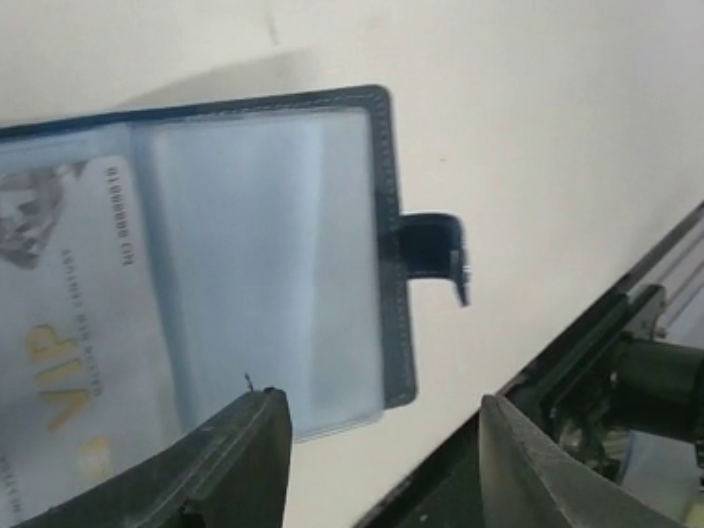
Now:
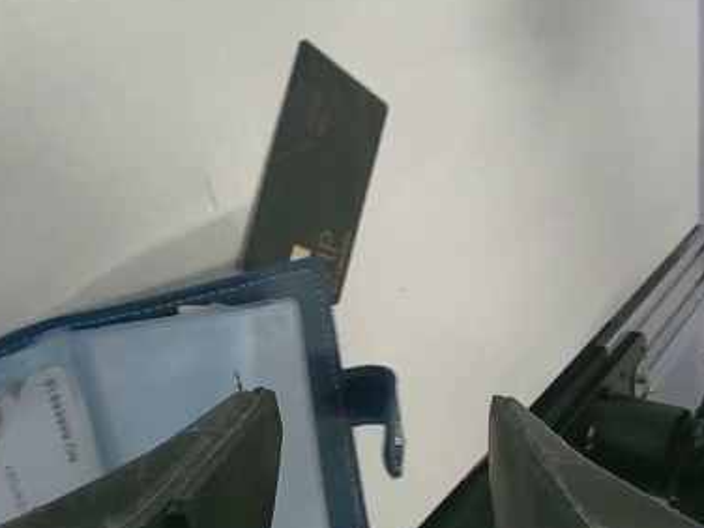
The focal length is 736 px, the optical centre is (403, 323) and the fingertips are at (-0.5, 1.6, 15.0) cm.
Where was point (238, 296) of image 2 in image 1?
[305, 106]
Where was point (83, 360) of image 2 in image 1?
[144, 154]
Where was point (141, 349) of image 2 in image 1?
[205, 147]
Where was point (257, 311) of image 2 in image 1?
[327, 118]
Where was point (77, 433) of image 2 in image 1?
[134, 233]
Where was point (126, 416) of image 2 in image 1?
[184, 223]
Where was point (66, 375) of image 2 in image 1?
[127, 167]
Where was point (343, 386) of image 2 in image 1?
[401, 230]
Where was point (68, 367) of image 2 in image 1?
[129, 159]
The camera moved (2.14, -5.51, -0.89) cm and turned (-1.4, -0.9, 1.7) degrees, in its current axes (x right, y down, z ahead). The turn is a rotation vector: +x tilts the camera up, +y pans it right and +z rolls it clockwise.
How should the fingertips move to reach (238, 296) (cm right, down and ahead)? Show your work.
Same point in image 1: (305, 106)
Lens distortion: small
Without the rotation = (305, 106) rotated by (1.4, 0.9, -1.7) degrees = (309, 90)
Shift in y = 90 - 296 = -206 px
Pixels from centre = 90 - 323 = -233 px
Depth = (focal length * move down - pixels from centre * move ahead) / shift = (736 * (-5.51) - (-233) * (-0.89)) / (-206) = (-4055.36 - 207.37) / (-206) = -4262.73 / (-206) = 20.7 cm
Right of the camera = (x - centre x) * depth / focal length = (238 - 403) * 20.7 / 736 = -4.6 cm
Down from the camera = (y - centre y) * depth / focal length = (296 - 323) * 20.7 / 736 = -0.8 cm
Offset = (right, down, depth) - fingertips = (-4.6, -0.8, 20.7) - (-0.5, 1.6, 15.0) = (-4.1, -2.4, 5.7) cm
Would closing now pinch that exact spot? no
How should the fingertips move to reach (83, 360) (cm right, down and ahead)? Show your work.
Same point in image 1: (144, 154)
Lens distortion: small
Without the rotation = (144, 154) rotated by (1.4, 0.9, -1.7) degrees = (150, 144)
Shift in y = 144 - 360 = -216 px
Pixels from centre = 144 - 323 = -179 px
Depth = (focal length * move down - pixels from centre * move ahead) / shift = (736 * (-5.51) - (-179) * (-0.89)) / (-216) = (-4055.36 - 159.31) / (-216) = -4214.67 / (-216) = 19.5 cm
Right of the camera = (x - centre x) * depth / focal length = (83 - 403) * 19.5 / 736 = -8.5 cm
Down from the camera = (y - centre y) * depth / focal length = (360 - 323) * 19.5 / 736 = 1.0 cm
Offset = (right, down, depth) - fingertips = (-8.5, 1.0, 19.5) - (-0.5, 1.6, 15.0) = (-8.0, -0.6, 4.5) cm
Would closing now pinch that exact spot? no
